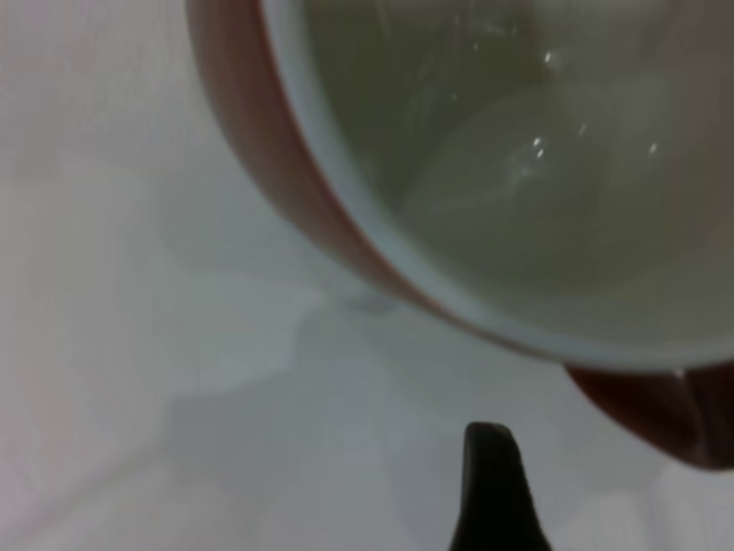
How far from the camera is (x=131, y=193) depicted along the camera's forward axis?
0.445ft

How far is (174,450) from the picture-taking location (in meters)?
0.15

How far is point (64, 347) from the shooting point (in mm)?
143

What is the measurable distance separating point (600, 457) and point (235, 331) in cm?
9.6

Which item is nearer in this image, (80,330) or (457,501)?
(80,330)

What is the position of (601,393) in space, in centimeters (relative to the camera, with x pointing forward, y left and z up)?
(16.9, -5.8, -2.7)

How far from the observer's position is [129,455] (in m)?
0.15

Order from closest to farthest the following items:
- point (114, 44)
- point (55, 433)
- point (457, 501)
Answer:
point (114, 44) < point (55, 433) < point (457, 501)

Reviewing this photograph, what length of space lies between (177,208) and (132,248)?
0.040 feet

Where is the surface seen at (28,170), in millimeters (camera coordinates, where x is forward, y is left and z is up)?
(131, 62, 21)

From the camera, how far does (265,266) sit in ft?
0.47

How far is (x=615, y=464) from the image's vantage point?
0.578ft

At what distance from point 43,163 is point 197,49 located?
0.04 meters

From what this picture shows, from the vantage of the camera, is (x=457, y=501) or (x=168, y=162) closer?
(x=168, y=162)

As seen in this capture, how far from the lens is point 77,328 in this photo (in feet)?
0.47

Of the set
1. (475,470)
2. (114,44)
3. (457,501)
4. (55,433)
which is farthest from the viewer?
(457,501)

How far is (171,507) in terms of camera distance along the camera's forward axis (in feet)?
0.52

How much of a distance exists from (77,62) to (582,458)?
143 mm

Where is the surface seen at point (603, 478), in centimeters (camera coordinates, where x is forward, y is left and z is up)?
(17.7, -6.1, -5.0)

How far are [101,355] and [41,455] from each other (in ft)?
0.09

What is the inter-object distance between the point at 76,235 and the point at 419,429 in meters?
0.09

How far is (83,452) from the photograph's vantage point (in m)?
0.15

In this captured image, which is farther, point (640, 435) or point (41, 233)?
point (640, 435)
